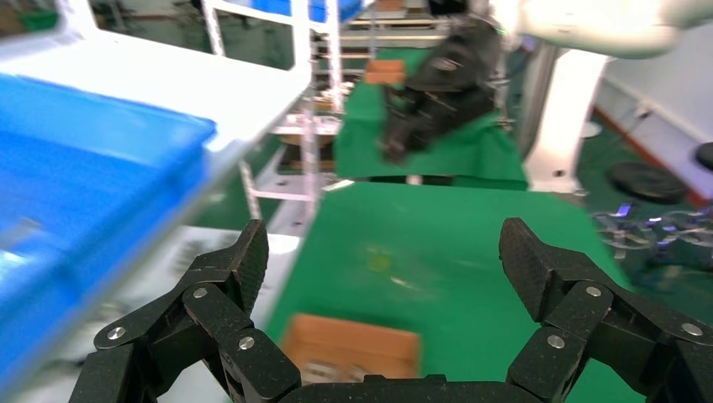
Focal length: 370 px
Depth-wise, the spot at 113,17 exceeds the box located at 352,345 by 4.103 m.
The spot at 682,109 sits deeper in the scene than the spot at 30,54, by 2.104 m.
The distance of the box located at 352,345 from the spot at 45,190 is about 0.407 m.
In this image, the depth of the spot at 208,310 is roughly 0.098 m.
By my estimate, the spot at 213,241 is 0.914 m from the camera.
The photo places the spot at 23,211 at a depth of 0.337 m.
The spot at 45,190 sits 0.362 m from the camera.
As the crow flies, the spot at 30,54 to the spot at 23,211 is 0.448 m.
